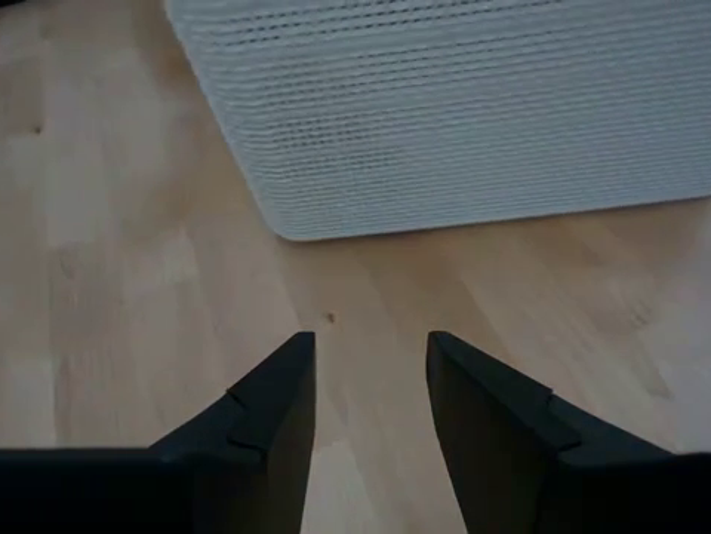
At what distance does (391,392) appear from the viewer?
9.19 inches

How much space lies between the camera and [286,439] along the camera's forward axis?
0.068 m

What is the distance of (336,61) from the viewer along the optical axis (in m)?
0.181

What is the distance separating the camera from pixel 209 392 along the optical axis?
23.8 centimetres

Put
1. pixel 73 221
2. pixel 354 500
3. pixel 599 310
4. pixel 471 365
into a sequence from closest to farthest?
pixel 471 365 → pixel 354 500 → pixel 599 310 → pixel 73 221

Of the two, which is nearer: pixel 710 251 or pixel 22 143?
pixel 710 251

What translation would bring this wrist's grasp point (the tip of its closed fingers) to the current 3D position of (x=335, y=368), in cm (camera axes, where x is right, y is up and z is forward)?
(-1.4, -3.2, 13.2)

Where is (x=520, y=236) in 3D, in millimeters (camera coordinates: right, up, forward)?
(94, 17, 283)

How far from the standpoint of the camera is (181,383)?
0.791ft

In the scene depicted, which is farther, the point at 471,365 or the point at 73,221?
the point at 73,221

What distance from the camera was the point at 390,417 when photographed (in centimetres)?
22.6

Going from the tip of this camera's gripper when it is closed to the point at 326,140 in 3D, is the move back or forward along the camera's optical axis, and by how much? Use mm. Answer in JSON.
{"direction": "forward", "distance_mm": 103}

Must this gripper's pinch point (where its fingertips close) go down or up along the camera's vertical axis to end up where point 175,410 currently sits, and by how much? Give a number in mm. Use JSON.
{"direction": "down", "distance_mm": 52}

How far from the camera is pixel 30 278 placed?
285mm

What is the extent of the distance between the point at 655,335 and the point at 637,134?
97mm

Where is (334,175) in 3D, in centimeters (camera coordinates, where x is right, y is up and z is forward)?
(-1.1, 4.4, 23.2)

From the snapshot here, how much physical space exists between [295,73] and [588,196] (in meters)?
0.175

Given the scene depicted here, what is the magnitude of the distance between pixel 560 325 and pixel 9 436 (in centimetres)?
28.4

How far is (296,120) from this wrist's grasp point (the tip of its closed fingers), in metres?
0.126

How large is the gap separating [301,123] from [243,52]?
39 millimetres

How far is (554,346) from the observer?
0.795 ft

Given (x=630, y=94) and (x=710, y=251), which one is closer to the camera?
(x=630, y=94)

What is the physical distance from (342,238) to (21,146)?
0.276m

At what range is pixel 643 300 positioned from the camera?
254 millimetres

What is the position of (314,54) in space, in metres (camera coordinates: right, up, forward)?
(-0.015, 0.079, 0.177)

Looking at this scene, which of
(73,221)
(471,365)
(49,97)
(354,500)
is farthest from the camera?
(49,97)

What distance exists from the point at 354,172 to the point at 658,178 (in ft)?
0.526
